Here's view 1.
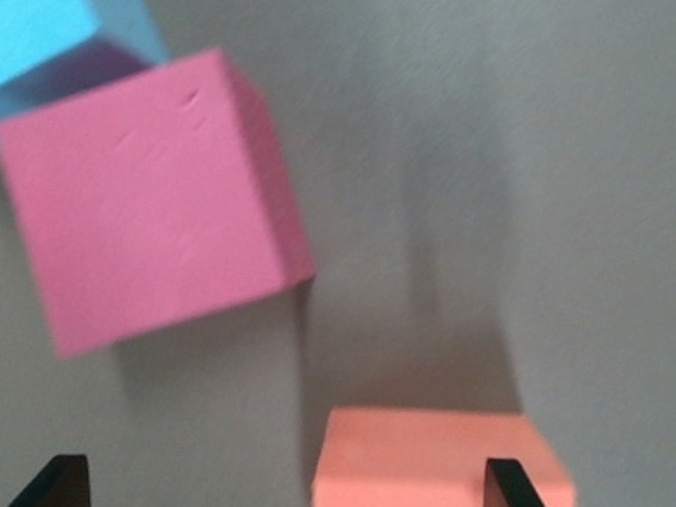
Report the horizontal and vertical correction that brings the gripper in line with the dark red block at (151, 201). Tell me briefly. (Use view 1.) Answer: You'd go 3.2 centimetres to the left and 7.2 centimetres up.
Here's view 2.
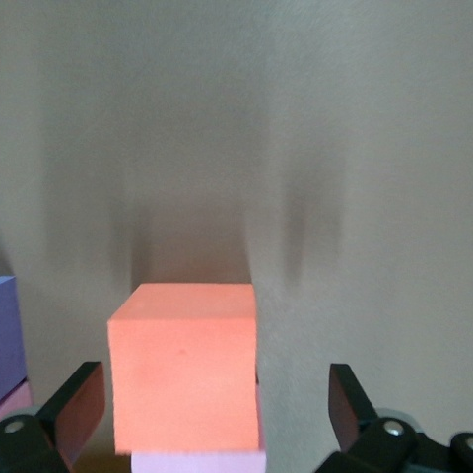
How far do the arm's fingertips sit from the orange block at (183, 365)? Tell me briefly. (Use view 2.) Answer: About 2.9 centimetres.
